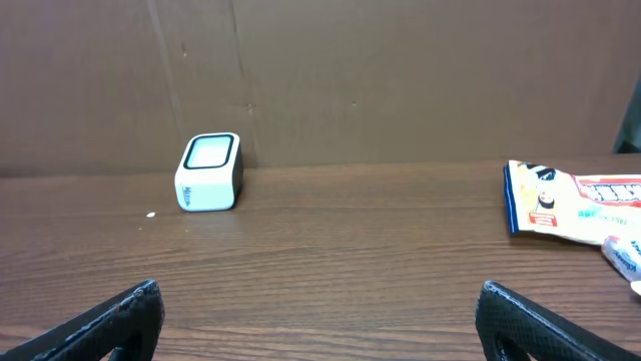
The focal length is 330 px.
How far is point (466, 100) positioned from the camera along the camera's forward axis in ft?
1.890

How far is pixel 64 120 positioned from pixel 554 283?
2.771ft

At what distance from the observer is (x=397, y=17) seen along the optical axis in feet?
1.731

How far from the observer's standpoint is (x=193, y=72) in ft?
1.931

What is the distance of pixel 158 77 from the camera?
59.6cm

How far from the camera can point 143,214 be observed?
20.28 inches

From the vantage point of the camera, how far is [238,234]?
447 millimetres

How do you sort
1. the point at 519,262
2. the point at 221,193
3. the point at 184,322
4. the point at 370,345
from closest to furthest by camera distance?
the point at 370,345 < the point at 184,322 < the point at 519,262 < the point at 221,193

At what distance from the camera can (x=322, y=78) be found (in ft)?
1.894

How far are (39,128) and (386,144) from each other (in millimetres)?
702

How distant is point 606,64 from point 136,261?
779mm

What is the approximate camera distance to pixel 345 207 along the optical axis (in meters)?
0.495

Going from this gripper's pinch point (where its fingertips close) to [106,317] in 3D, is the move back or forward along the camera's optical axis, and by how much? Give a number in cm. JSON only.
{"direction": "back", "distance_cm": 2.4}

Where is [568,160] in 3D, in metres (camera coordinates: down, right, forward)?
(-0.033, 0.453, 0.581)

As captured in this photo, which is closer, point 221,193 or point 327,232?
point 327,232

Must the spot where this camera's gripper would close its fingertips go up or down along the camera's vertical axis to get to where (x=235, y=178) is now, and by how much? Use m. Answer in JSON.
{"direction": "up", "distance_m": 0.035}

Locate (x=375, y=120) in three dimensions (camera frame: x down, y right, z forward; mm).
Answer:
(-108, 106, 602)

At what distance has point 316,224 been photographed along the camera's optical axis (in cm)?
45.7

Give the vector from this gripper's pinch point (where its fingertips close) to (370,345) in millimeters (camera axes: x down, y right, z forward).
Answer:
(109, 46, 185)

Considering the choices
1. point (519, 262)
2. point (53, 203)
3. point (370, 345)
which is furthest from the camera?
point (53, 203)

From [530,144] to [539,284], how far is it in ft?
1.200

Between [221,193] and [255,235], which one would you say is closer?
[255,235]

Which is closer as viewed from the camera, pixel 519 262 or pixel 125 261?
pixel 519 262

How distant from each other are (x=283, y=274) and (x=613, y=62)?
631mm

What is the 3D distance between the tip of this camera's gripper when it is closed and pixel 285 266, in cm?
29.7

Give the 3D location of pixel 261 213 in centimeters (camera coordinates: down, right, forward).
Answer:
(5.1, -8.4, 49.3)

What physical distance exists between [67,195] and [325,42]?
1.802 ft
